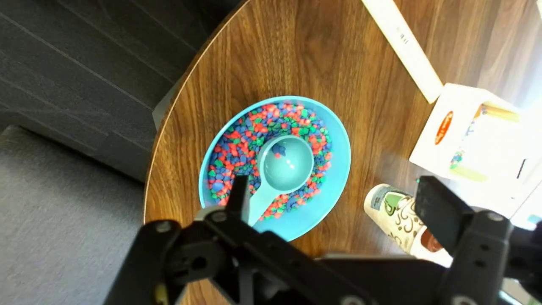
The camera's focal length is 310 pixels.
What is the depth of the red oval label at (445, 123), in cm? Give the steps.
True size ≈ 5.3 cm
Opposite edges: (435, 144), (452, 111)
Size in pixels = √((452 - 435)² + (144 - 111)²) = 37 px
Distance = focal length × true size / size in pixels = 310 × 5.3 / 37 = 44.4 cm
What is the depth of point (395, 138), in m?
0.475
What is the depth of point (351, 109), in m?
0.419
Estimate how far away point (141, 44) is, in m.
1.198
